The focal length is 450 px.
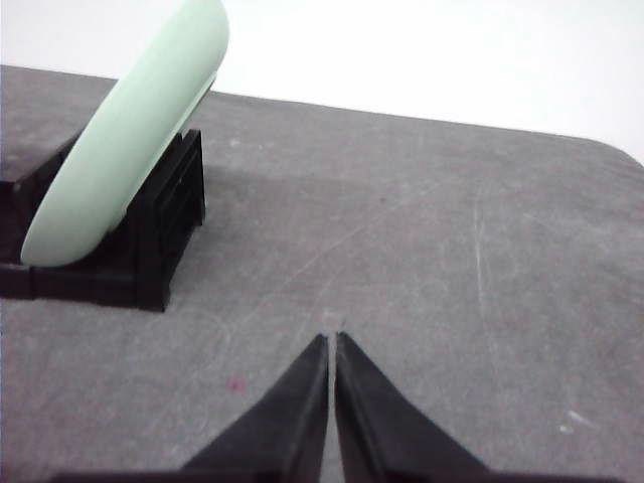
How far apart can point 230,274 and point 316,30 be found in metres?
0.454

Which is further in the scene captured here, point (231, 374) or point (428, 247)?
point (428, 247)

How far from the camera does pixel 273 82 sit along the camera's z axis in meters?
0.684

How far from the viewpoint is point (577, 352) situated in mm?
304

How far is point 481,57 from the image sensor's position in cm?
65.4

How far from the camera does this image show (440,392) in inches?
10.36

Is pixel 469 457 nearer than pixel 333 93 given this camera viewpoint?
Yes

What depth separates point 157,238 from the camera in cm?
26.5

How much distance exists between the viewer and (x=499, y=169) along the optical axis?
0.560 meters

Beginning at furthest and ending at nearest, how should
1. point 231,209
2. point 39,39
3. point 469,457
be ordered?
point 39,39
point 231,209
point 469,457

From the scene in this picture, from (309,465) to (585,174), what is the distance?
1.995 feet

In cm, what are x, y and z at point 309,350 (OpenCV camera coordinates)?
(-0.5, 2.7, 11.2)

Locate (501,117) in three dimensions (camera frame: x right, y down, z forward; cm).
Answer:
(26.0, -18.7, 69.5)

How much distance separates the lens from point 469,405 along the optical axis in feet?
0.848

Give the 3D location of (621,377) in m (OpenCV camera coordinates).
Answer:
(0.185, 0.087, 0.290)

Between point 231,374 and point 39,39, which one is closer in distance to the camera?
point 231,374

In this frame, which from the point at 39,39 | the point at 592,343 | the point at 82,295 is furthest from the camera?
the point at 39,39

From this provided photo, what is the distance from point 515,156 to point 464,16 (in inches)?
8.15

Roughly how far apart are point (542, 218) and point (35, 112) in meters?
0.584

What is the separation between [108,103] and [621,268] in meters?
0.414

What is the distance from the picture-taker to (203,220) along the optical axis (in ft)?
1.255

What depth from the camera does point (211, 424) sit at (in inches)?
9.05

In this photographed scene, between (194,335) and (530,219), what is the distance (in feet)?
1.133
